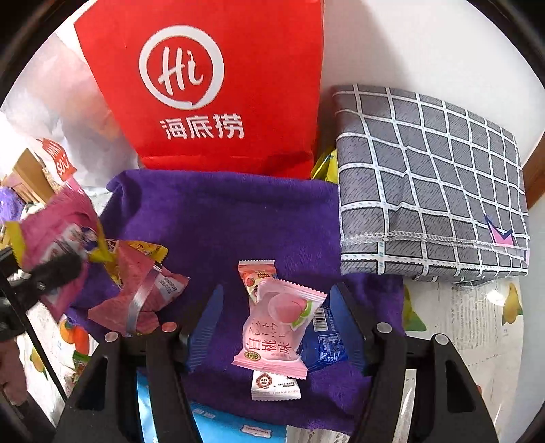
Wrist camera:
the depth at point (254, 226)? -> 215 millimeters
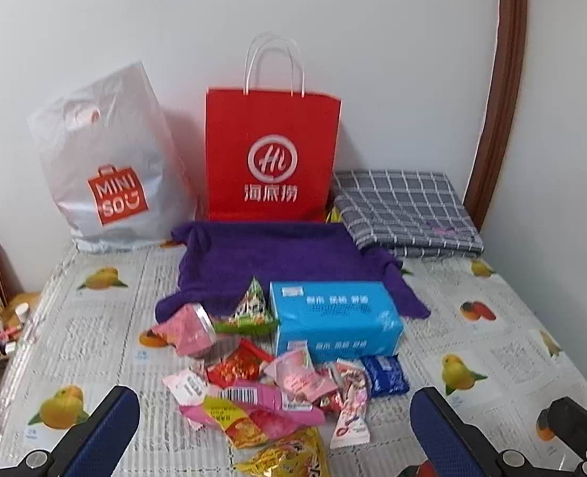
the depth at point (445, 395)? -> 337 millimeters
